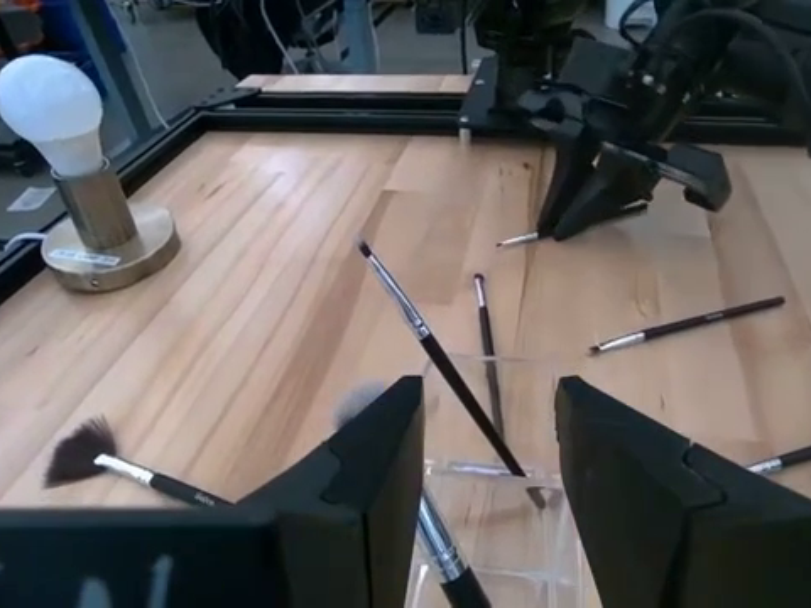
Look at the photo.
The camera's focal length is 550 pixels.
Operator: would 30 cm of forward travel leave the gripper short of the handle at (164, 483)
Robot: no
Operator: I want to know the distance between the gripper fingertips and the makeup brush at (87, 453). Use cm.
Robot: 29.0 cm
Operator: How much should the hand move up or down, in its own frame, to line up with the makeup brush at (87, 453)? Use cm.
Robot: down by 12.4 cm
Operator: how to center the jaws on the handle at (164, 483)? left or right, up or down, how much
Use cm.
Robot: left by 15.4 cm and down by 12.6 cm
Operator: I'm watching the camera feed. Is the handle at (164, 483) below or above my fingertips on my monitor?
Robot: below
